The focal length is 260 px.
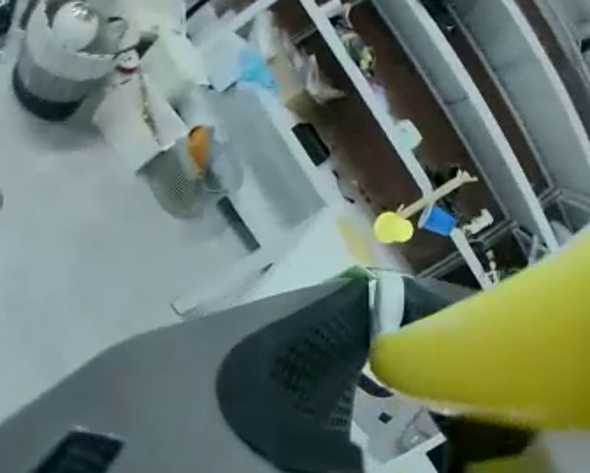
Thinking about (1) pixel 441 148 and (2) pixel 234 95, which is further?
(2) pixel 234 95

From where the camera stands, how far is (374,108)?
103.3 cm

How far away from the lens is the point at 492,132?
900mm

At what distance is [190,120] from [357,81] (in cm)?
90.4

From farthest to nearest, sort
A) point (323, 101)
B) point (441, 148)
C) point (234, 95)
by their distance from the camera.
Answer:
point (234, 95), point (441, 148), point (323, 101)

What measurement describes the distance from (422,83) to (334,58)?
0.645 metres

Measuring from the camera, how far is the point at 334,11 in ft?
3.315

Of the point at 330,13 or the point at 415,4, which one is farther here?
the point at 330,13

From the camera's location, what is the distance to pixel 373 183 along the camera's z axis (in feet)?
5.909

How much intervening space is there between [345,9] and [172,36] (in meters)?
0.909

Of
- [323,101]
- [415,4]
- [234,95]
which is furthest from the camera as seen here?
[234,95]

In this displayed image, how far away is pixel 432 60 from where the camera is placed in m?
1.048

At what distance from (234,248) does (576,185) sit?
2.109m

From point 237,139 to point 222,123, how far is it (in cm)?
13.9

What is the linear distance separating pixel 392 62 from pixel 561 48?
137.1cm

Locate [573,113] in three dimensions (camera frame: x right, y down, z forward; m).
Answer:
(1.311, -0.495, 0.717)

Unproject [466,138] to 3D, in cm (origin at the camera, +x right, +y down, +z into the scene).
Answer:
(112.2, -60.7, 142.3)

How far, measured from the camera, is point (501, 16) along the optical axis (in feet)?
2.445

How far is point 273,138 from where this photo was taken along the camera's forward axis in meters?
1.840

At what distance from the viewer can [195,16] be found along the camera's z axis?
66.07 inches

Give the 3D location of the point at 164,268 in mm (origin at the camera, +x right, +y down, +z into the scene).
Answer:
(-537, 147, 1147)

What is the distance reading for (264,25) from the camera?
112.0 centimetres

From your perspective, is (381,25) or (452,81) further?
(381,25)
